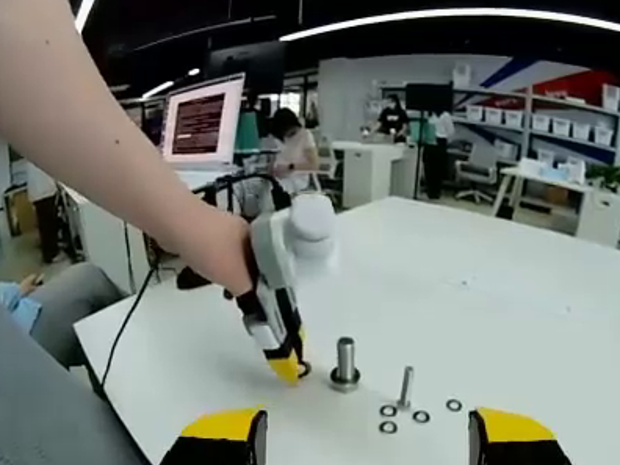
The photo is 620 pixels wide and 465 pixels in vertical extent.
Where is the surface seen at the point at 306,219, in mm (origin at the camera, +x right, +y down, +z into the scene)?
(-3, -10, 265)

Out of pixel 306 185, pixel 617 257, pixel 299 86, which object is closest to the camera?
pixel 617 257

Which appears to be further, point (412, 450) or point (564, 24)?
point (564, 24)

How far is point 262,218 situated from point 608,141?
551.8 centimetres

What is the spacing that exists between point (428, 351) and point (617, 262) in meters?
0.802

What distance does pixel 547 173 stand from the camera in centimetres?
263.9

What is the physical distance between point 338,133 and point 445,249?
5846mm

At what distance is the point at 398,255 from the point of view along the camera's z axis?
2.438ft

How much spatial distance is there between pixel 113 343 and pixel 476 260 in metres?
0.759

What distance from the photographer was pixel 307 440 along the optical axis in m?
0.288

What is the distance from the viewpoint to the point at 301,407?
0.333 m

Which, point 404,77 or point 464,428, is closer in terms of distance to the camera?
point 464,428

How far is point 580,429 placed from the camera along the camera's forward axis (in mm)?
230

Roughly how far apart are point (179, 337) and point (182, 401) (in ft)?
0.454

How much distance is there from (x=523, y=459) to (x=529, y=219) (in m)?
4.227

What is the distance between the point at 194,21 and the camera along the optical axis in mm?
3378

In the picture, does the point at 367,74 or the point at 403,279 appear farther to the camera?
the point at 367,74

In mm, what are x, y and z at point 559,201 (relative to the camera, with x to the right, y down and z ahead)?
(3603, -562, 3815)

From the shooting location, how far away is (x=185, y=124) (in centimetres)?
87.6

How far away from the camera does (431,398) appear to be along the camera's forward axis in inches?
13.00

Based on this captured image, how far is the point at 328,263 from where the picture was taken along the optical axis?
0.917 ft

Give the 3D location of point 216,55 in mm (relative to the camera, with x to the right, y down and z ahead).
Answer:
(-625, -1128, 1835)

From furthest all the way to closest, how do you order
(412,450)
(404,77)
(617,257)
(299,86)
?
(299,86) > (404,77) > (617,257) > (412,450)
